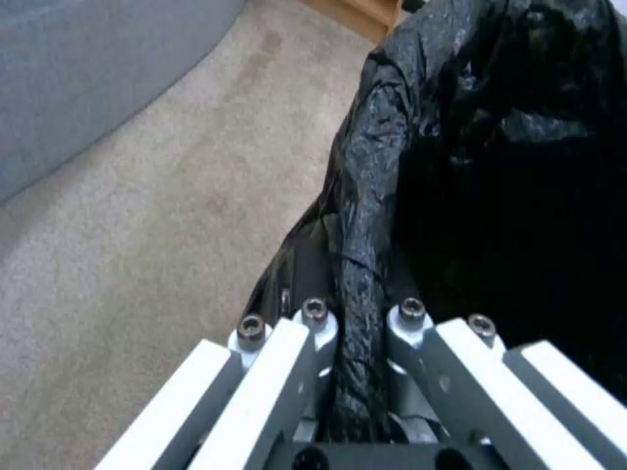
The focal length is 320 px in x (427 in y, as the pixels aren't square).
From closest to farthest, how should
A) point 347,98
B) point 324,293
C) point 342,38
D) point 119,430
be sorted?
1. point 324,293
2. point 119,430
3. point 347,98
4. point 342,38

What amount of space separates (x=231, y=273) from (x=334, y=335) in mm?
411

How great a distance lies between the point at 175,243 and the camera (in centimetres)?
47.5

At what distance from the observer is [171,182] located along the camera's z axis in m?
0.52

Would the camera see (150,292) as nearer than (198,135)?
Yes

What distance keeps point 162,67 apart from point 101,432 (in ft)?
1.52

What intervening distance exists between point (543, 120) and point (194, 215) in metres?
0.46

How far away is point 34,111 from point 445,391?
0.54 metres

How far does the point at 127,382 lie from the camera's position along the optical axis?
0.37 metres

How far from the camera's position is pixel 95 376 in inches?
14.41

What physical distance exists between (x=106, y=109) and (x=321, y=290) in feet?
1.81

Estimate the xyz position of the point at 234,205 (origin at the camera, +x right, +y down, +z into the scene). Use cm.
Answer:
(-13.5, -3.7, 54.0)

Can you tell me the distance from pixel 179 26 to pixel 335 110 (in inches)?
13.86

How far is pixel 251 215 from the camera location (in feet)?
1.78

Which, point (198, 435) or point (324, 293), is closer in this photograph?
point (198, 435)

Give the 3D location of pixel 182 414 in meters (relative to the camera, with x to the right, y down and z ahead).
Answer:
(-0.028, 0.028, 0.067)

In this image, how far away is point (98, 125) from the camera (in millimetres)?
506

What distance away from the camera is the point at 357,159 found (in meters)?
0.12

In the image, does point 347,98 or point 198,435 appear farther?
point 347,98

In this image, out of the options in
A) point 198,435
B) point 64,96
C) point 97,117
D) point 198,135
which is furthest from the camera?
point 198,135

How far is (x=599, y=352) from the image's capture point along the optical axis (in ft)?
0.65

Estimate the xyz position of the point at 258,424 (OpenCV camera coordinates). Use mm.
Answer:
(-11, 28, 63)

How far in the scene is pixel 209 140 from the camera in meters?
0.59
